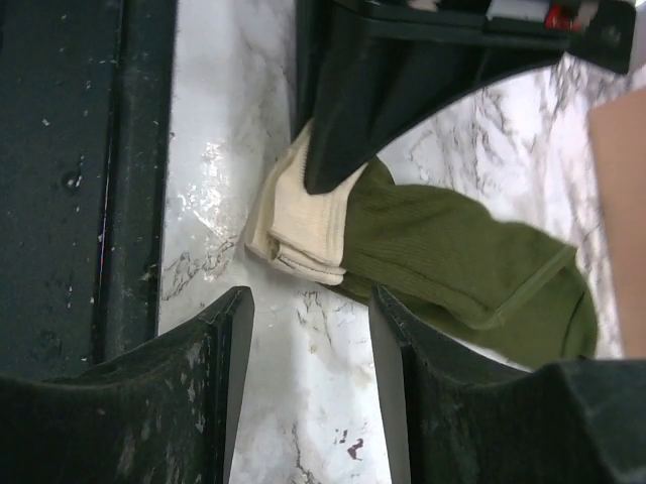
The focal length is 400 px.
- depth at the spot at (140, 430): 6.0 cm
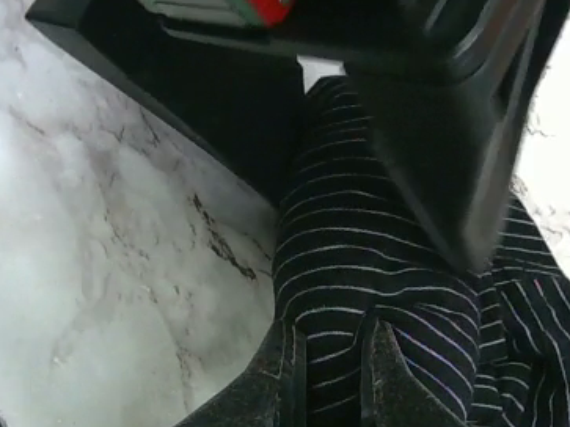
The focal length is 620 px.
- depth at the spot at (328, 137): 16.2 cm
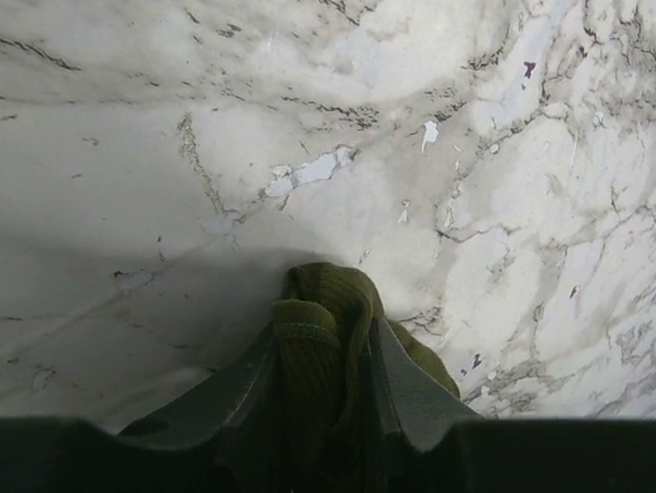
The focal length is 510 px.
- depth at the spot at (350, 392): 12.4 cm
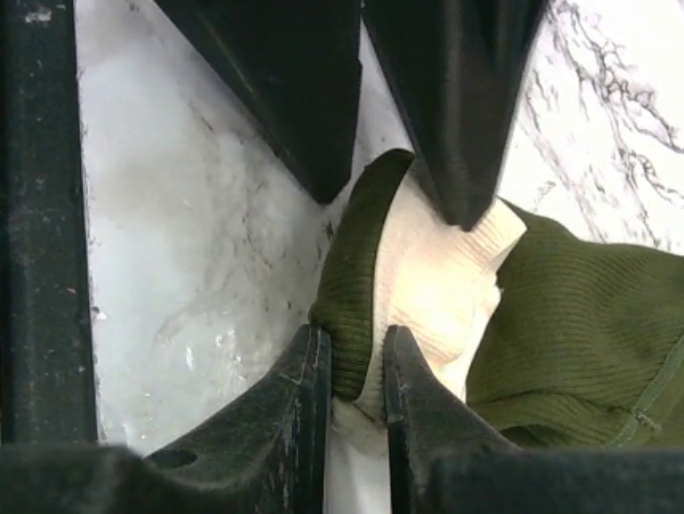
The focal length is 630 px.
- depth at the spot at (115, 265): 16.7 cm
